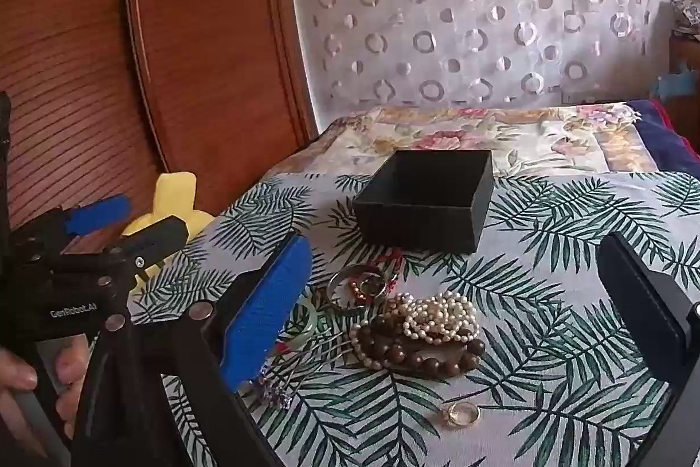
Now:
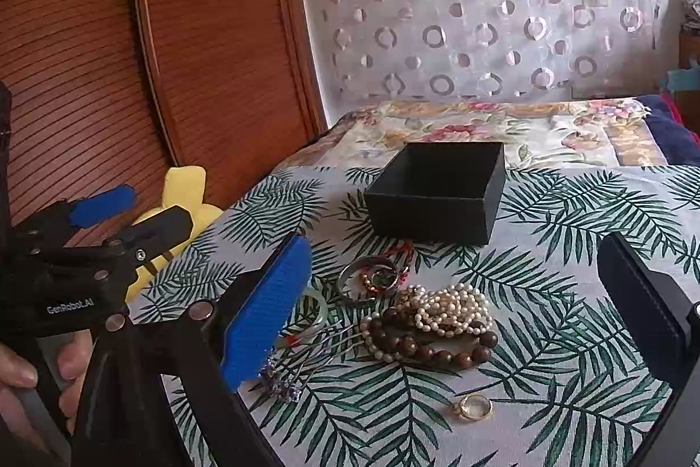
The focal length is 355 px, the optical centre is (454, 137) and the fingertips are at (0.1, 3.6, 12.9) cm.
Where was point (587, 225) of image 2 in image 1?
[575, 232]
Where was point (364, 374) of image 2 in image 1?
[353, 381]
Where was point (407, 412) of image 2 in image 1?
[396, 419]
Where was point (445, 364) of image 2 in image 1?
[433, 371]
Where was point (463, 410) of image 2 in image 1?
[451, 416]
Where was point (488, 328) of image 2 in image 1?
[476, 336]
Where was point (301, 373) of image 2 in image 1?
[291, 380]
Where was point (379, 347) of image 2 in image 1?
[368, 355]
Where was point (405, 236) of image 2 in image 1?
[393, 244]
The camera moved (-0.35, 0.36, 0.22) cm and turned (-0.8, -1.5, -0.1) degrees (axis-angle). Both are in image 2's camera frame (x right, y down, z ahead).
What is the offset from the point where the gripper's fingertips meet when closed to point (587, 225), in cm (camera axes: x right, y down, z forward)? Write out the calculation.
Match in image 1: (575, 232)
Lens distortion: small
Corrected for the turn = (575, 232) rotated by (0.8, 1.5, 0.1) degrees = (585, 228)
Disparity in y = 228 - 225 = 3 px, too small to triangulate
Depth by eye ~ 34.5 cm
Right of the camera ~ 14.0 cm
Down from the camera ~ 9.2 cm
From the fingertips = (right, down, depth) - fingertips = (14.0, 9.2, 34.5) - (0.1, 3.6, 12.9) = (13.9, 5.6, 21.6) cm
Would closing now pinch that exact spot? no
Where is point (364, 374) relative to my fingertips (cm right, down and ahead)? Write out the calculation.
Match in image 1: (353, 381)
Lens distortion: too large to triangulate
Depth by eye ~ 21.4 cm
Right of the camera ~ -6.7 cm
Down from the camera ~ 17.6 cm
From the fingertips = (right, down, depth) - fingertips = (-6.7, 17.6, 21.4) - (0.1, 3.6, 12.9) = (-6.8, 14.0, 8.5) cm
Would closing now pinch that exact spot? no
